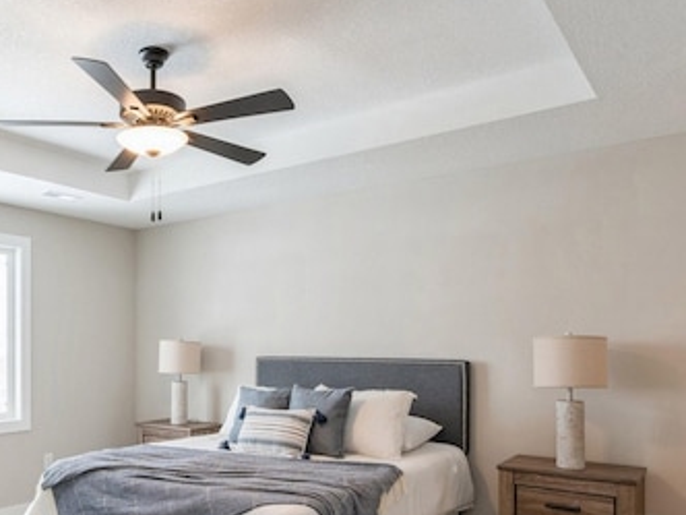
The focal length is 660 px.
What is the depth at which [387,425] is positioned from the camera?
3737mm

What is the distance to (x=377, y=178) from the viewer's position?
4.46 m

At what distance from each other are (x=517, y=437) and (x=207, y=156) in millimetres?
2575

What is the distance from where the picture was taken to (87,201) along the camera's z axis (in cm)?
471

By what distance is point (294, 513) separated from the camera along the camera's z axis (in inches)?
95.6

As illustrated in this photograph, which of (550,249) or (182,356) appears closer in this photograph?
(550,249)

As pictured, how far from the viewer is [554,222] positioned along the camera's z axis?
13.2 feet

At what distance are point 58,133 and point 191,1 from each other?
1.80 meters

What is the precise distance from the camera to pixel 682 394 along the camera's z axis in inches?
142

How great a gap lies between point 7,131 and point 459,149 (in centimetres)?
270

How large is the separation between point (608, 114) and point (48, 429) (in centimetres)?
436

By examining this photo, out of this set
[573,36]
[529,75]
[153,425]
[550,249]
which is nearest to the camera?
[573,36]

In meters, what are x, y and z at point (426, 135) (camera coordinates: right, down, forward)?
(0.41, -0.63, 3.66)

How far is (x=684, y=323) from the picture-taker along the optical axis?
3643 mm

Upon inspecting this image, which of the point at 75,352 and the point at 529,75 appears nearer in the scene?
the point at 529,75

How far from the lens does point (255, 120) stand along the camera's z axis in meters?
3.90

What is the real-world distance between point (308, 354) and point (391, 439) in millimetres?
1236

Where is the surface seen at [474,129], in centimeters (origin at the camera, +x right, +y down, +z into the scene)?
(63, -63, 356)

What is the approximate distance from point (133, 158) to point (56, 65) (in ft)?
1.80

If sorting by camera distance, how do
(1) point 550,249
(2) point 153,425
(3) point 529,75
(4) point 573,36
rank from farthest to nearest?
(2) point 153,425
(1) point 550,249
(3) point 529,75
(4) point 573,36

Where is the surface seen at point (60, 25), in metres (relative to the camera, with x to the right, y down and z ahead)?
(-1.16, -0.95, 2.64)

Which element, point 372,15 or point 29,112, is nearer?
point 372,15

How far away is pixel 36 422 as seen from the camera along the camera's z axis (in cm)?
480
